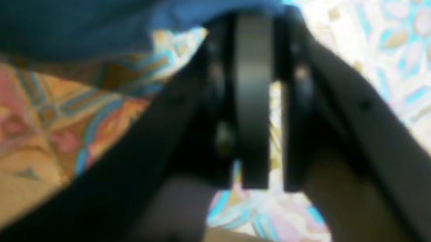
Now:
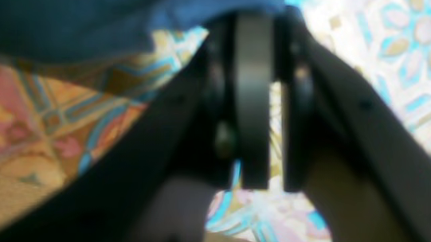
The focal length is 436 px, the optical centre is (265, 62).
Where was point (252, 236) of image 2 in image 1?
[251, 230]
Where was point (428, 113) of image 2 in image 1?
[427, 105]
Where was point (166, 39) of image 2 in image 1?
[165, 35]
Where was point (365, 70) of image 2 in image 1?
[364, 64]
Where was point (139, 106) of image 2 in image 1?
[136, 100]
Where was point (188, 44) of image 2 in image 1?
[185, 37]
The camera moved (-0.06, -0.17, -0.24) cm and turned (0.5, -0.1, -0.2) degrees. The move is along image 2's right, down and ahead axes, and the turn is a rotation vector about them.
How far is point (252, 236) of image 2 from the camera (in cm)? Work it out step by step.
In image 1: (251, 230)
Lens distortion: small
Corrected for the turn = (251, 230) rotated by (-0.5, 0.1, 0.2) degrees = (251, 234)
Shift in y = 234 - 236 = -2 px, too small to triangulate
Depth ~ 25.5 cm
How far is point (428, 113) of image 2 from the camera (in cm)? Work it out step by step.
In image 1: (427, 105)
Lens distortion: small
Corrected for the turn = (427, 105) rotated by (-0.5, 0.1, 0.2) degrees = (428, 109)
Shift in y = 109 - 113 = -4 px, too small to triangulate
Depth ~ 27.6 cm
